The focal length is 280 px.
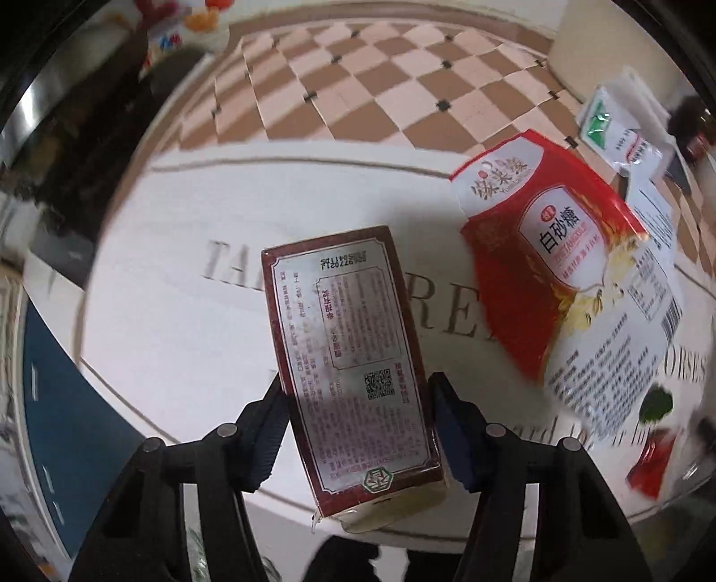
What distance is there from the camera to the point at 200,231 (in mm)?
175

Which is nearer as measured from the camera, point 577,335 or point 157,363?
point 577,335

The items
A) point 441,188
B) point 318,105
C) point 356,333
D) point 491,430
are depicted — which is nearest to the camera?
point 491,430

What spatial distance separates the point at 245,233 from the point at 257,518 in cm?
19.1

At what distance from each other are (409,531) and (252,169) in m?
0.267

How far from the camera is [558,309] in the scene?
0.123 m

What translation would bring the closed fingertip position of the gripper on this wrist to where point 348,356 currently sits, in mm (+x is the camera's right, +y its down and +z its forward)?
(-4, -15, -28)

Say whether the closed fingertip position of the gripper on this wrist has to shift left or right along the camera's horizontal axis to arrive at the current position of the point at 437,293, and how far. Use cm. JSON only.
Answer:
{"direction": "right", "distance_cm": 4.2}

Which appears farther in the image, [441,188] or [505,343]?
[441,188]

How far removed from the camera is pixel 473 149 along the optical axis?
15.9 centimetres

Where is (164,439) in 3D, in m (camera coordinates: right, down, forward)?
(-0.144, 0.100, 0.146)

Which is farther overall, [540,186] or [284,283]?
[540,186]

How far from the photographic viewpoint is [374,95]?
0.603 feet

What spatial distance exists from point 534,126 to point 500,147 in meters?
0.058

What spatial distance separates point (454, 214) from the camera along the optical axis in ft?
0.490

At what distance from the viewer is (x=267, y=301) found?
107 millimetres

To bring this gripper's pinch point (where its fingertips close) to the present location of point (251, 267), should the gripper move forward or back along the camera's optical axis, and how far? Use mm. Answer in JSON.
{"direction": "forward", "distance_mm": 31}

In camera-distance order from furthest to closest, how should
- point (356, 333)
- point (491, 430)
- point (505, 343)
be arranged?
1. point (505, 343)
2. point (356, 333)
3. point (491, 430)

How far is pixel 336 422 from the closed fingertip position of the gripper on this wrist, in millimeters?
35

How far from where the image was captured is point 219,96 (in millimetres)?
224

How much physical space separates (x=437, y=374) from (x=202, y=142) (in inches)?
11.15

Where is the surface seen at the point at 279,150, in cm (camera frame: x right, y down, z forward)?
(-6.2, -11.8, 18.2)

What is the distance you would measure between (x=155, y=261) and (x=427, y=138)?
0.762 ft

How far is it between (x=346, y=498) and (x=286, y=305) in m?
0.083

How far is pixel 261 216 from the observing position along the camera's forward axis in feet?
0.554

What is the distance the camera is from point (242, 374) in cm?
14.8

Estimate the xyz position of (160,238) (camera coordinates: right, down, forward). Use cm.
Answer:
(-16.8, -5.5, 18.2)
